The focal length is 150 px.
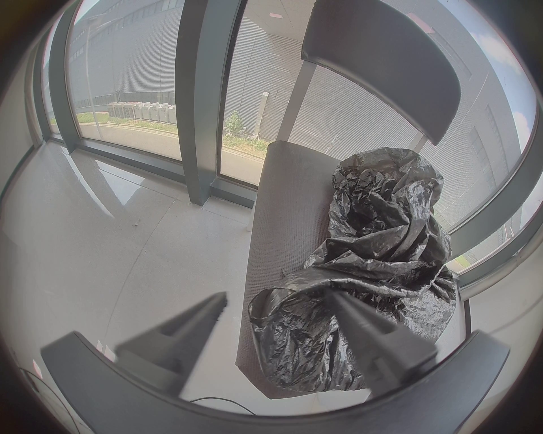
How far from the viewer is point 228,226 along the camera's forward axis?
1.994ft

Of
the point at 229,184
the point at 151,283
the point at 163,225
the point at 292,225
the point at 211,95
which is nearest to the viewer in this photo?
the point at 292,225

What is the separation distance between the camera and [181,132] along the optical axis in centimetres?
33.6

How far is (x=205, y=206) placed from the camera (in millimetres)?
624

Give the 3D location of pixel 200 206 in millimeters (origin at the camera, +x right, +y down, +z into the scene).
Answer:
(-318, -53, 614)

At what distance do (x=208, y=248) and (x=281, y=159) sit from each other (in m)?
0.450

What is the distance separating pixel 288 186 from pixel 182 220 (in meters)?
0.540

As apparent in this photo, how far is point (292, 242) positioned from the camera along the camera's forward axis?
0.148 metres

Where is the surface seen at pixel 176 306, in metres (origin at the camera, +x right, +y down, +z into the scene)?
(-0.319, 0.299, 0.388)

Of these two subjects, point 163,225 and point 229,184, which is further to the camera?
point 229,184

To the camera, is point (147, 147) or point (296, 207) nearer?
point (296, 207)

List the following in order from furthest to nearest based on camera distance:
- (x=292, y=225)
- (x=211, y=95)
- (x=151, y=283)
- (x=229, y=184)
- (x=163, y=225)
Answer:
(x=229, y=184) → (x=163, y=225) → (x=151, y=283) → (x=211, y=95) → (x=292, y=225)

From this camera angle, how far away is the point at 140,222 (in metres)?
0.487

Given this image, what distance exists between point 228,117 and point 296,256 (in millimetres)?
544

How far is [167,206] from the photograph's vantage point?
565mm

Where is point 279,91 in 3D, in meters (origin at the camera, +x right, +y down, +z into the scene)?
(0.024, -0.412, 0.380)

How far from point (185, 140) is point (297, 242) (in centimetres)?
43.5

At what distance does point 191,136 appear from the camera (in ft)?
1.137

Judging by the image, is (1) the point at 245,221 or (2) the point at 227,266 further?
(1) the point at 245,221

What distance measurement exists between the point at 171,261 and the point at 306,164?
54.7 centimetres

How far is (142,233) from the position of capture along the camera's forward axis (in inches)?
18.45

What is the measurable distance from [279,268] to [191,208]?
0.599 m

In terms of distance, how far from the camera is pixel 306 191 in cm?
19.7
